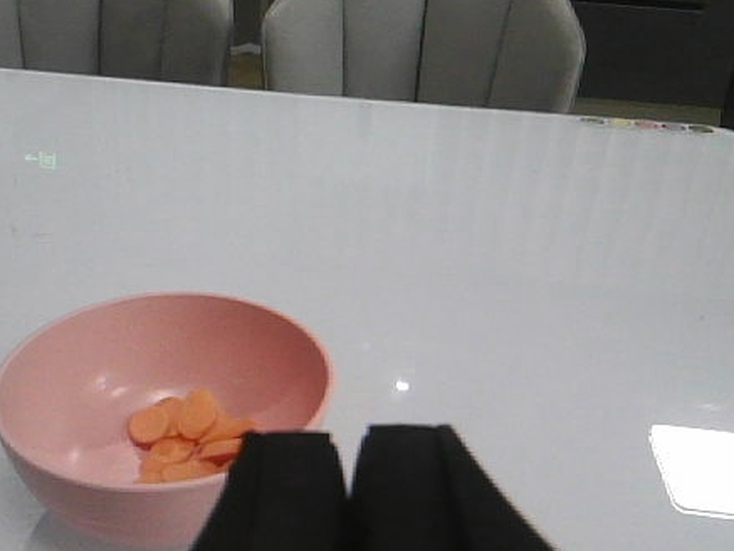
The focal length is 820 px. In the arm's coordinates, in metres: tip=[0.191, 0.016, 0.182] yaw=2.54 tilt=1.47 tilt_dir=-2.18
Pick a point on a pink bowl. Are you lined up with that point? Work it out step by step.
Pink bowl: at (183, 340)
Spot straight below the gripper: (350, 493)
Gap right in the image ≈ -0.072 m
Gap up in the image ≈ 0.249 m
Image right, in the arm's axes = (cos(yaw), sin(yaw)) = (cos(2.54), sin(2.54)) = (-0.824, 0.566)
Image up, in the arm's axes = (-sin(yaw), cos(yaw)) = (-0.566, -0.824)
Move = gap right × image right + gap up × image up = -0.072 × (-0.824, 0.566) + 0.249 × (-0.566, -0.824) = (-0.082, -0.246) m
Goal = tip + move = (0.191, 0.016) + (-0.082, -0.246) = (0.109, -0.230) m
Distance to move = √((-0.082)² + (-0.246)²) = 0.259 m
Lined up (within 0.02 m)? 0.259 ≥ 0.02, so no
